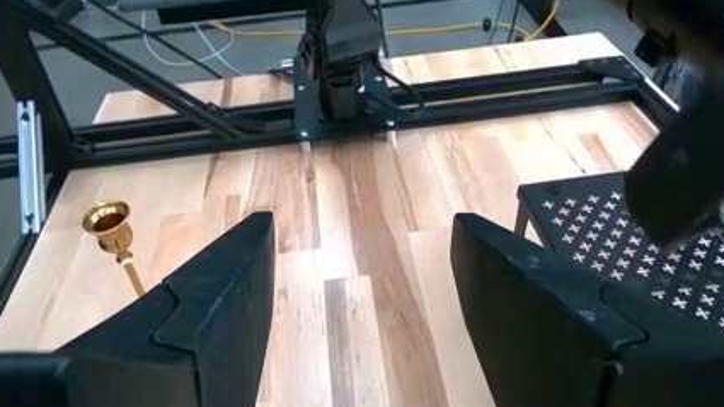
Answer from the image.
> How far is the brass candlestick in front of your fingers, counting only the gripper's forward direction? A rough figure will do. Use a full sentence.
The forward offset of the brass candlestick from the gripper's fingertips along the tool axis is 25 centimetres.
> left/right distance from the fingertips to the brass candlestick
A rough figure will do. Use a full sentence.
The lateral move that lines the hand up with the brass candlestick is 16 centimetres left.
